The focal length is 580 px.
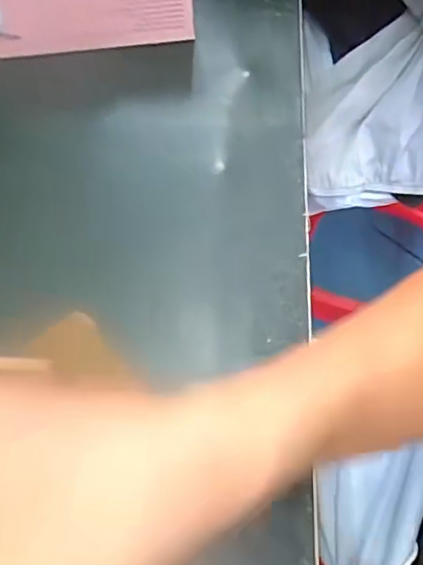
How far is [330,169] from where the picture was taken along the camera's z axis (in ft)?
1.955

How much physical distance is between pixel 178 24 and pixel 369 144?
0.273m

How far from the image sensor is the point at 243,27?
414mm

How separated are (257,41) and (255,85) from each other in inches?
1.92

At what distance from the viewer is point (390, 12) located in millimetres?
645

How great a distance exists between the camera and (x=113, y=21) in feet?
1.251

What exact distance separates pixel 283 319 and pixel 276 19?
0.780 feet

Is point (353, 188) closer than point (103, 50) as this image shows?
No

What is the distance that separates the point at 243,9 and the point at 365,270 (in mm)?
861

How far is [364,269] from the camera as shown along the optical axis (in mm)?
1208

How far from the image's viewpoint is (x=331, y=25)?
26.93 inches

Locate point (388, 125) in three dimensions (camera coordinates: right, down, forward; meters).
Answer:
(0.183, -0.162, 0.580)

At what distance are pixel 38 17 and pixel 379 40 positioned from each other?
0.358m

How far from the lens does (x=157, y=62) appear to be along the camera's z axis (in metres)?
0.399

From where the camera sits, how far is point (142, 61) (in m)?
0.398

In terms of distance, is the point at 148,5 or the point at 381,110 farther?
the point at 381,110

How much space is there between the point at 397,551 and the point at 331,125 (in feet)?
1.276

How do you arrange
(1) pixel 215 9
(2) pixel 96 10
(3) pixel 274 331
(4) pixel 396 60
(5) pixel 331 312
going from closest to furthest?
(3) pixel 274 331 → (2) pixel 96 10 → (1) pixel 215 9 → (4) pixel 396 60 → (5) pixel 331 312

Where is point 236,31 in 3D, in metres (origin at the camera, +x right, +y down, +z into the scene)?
(0.019, -0.181, 0.412)

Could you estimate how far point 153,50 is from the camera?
1.313ft

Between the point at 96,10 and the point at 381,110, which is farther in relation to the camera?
the point at 381,110

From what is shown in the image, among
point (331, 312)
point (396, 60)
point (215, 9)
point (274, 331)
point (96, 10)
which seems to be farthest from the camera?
point (331, 312)

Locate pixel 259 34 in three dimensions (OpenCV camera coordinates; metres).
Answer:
(0.036, -0.178, 0.411)
